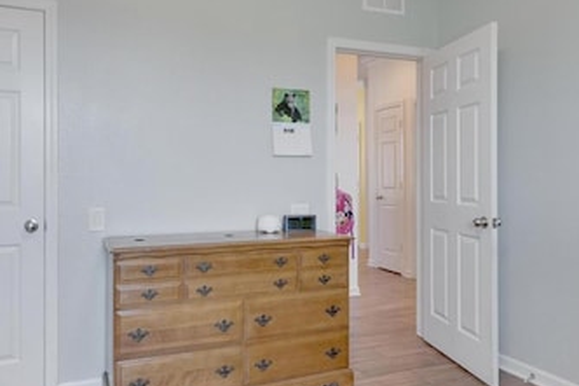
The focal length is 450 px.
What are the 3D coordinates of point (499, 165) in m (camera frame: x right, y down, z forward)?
(1.34, -0.19, 3.05)

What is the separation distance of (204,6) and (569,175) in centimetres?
231

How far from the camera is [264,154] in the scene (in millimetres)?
2924

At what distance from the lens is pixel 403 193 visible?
18.8ft

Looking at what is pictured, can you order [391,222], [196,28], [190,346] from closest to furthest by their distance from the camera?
[190,346]
[196,28]
[391,222]

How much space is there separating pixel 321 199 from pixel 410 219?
2.71 metres

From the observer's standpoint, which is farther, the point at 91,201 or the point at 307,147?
the point at 307,147

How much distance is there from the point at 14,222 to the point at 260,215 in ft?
4.66

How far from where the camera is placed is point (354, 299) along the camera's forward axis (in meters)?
4.53

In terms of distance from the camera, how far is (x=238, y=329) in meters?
2.36

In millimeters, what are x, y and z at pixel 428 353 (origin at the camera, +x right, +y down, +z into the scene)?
(923, 1082, 3252)

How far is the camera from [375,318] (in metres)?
3.98

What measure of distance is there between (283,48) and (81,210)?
162cm

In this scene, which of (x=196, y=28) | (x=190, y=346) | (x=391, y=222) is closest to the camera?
(x=190, y=346)

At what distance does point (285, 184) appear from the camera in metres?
2.99

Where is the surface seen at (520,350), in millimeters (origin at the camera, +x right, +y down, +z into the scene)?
(1395, 950, 2976)

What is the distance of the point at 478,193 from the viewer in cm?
280

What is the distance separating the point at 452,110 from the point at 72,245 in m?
2.48

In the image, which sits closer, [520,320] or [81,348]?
[81,348]

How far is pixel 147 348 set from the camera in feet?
7.10

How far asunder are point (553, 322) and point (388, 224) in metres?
3.16

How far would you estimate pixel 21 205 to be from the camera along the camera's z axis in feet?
7.63
